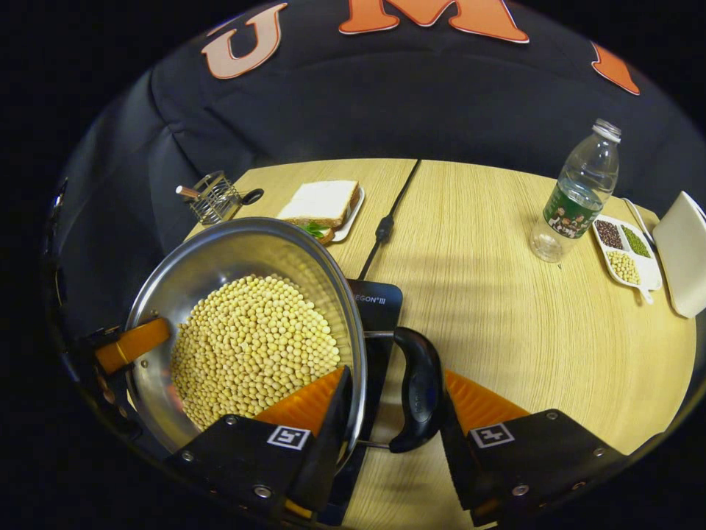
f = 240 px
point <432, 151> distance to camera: 48.5 centimeters.
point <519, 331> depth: 21.2 centimeters.
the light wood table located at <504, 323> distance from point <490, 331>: 2.2 centimeters.
